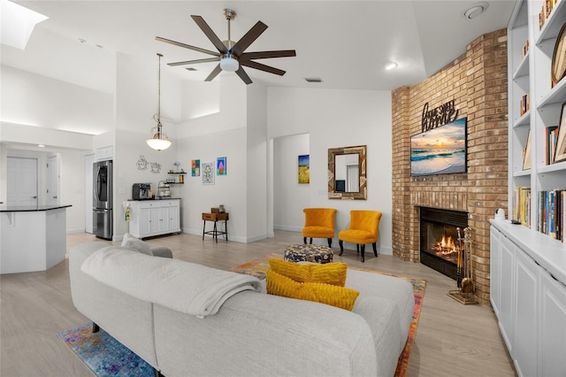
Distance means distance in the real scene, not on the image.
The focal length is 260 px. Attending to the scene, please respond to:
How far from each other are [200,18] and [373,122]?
340 centimetres

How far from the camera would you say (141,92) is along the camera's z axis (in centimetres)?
637

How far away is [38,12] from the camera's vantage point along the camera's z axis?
403cm

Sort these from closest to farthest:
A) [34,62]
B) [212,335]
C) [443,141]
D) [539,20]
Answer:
[212,335] → [539,20] → [443,141] → [34,62]

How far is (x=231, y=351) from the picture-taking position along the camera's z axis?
103cm

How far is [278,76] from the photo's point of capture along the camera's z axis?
205 inches

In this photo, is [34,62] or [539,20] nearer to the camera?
[539,20]

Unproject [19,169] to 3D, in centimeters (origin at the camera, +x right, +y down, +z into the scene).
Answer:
(-654, -47, 652)

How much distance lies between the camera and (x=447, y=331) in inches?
88.5

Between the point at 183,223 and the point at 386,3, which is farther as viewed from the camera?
the point at 183,223

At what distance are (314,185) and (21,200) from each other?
7185mm

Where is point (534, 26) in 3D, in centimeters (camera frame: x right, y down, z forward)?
(182, -117, 191)

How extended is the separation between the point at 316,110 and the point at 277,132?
3.62 feet

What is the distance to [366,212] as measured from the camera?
4699 millimetres

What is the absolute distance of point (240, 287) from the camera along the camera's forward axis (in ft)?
3.83

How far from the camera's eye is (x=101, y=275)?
4.98 feet

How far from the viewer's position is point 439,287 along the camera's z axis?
127 inches

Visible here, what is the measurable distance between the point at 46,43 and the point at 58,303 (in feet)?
17.4

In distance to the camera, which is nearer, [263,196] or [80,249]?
[80,249]

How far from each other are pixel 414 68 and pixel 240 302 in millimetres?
3865

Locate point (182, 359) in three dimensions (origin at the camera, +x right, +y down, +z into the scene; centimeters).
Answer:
(-47, 79, 122)

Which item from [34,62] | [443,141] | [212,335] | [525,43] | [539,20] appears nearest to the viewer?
[212,335]

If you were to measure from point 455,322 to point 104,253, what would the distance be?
2903mm
